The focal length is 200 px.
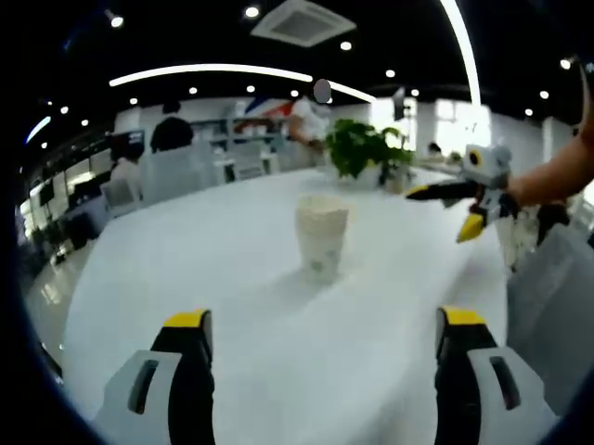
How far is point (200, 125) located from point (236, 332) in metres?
5.26

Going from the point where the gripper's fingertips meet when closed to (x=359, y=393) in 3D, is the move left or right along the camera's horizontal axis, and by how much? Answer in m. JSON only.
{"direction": "right", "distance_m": 0.041}

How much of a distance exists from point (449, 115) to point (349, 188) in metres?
5.24

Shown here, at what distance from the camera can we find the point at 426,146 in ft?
14.75

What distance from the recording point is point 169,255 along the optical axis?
13.26 inches

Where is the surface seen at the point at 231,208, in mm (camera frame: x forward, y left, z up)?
(613, 284, 66)

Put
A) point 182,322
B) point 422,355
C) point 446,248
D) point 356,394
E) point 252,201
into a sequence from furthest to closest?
point 252,201 > point 446,248 > point 422,355 > point 356,394 > point 182,322

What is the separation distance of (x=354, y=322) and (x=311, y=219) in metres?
0.14

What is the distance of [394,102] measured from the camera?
6.107 ft

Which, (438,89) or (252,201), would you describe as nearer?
(252,201)

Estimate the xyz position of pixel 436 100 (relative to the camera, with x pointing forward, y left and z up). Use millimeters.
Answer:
(3796, -3250, 3464)

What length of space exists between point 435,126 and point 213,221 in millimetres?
5715

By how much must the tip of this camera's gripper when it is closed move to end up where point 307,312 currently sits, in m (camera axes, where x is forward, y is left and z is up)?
(0.106, 0.009, -0.055)

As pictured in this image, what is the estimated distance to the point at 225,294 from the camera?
0.830ft

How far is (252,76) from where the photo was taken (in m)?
4.00

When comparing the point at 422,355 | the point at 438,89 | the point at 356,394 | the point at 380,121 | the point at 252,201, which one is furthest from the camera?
the point at 380,121

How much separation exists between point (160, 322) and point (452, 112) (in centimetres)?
601.4

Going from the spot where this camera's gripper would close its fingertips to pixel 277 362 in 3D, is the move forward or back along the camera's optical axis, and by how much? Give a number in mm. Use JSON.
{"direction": "forward", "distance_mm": 40}

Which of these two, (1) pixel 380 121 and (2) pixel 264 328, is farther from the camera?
(1) pixel 380 121

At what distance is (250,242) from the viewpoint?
15.71 inches

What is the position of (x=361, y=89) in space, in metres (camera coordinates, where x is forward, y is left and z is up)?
(4.489, -1.257, 3.920)

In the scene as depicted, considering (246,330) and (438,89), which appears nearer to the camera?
(246,330)

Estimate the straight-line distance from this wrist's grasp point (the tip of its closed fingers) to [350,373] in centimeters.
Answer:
10.1

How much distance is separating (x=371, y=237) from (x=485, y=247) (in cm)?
30.4

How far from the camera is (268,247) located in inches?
14.97

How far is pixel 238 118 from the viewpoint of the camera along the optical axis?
4.36m

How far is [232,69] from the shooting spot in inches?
98.22
